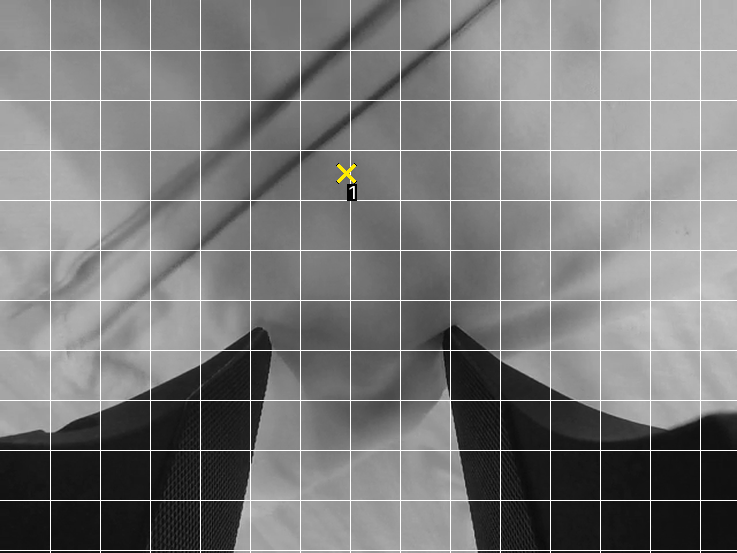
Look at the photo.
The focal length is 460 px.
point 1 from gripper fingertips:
5.3 centimeters
